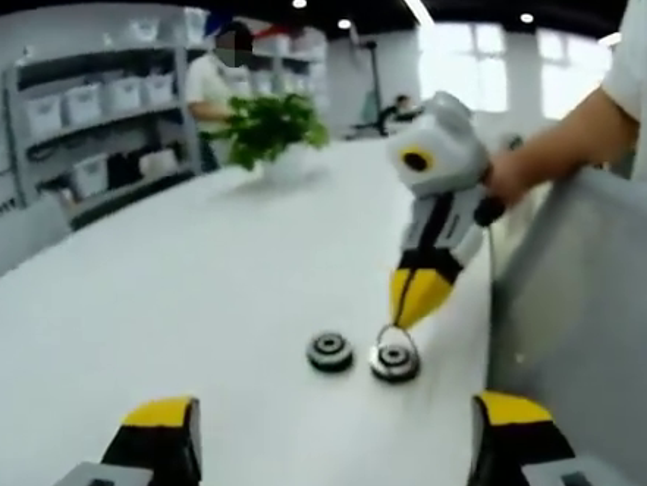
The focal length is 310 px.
Estimate the distance between the camera and the green plant located at (267, 128). I need it in feet.
2.8 ft
Distance of pixel (402, 34) from the lens (feet)?
14.0 ft
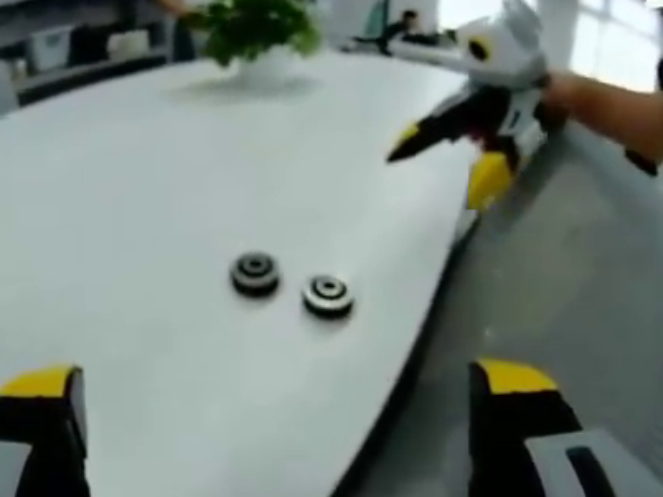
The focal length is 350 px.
Estimate the distance between the camera and pixel (292, 86). I need it in feet.
3.1 ft
Distance of pixel (220, 375) from the lens (feet)?
0.8 ft
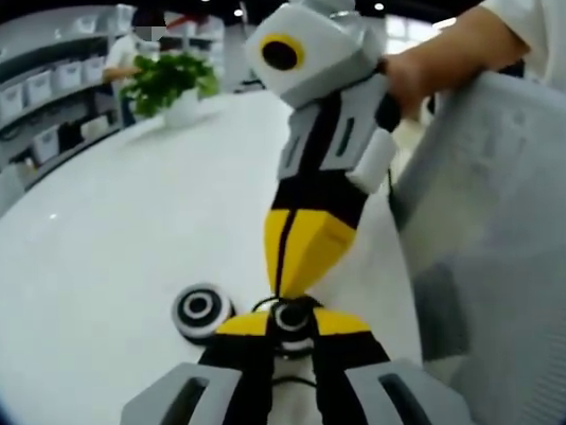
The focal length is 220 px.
Estimate the distance between the camera and pixel (458, 226). I need it in feet.
0.5 ft
Distance of pixel (240, 197) from the lens (feet)?
0.9 ft
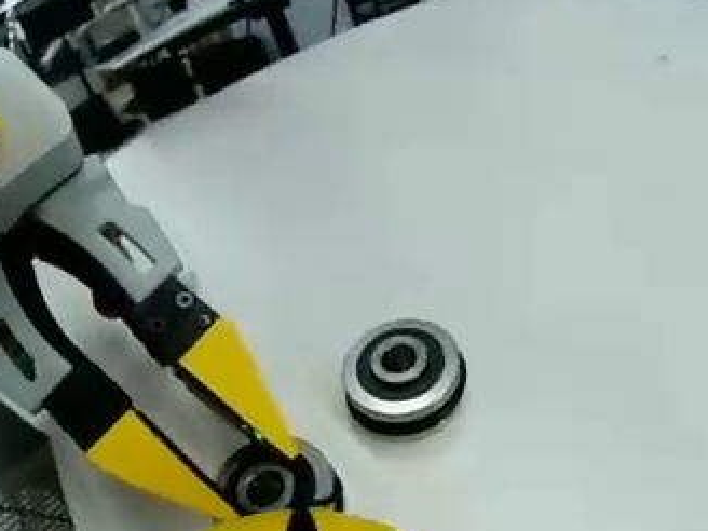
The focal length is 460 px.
Estimate the distance between the camera and pixel (160, 294). I need it in feet.
0.4 ft
Distance of pixel (311, 20) from the lens (feet)?
5.5 ft
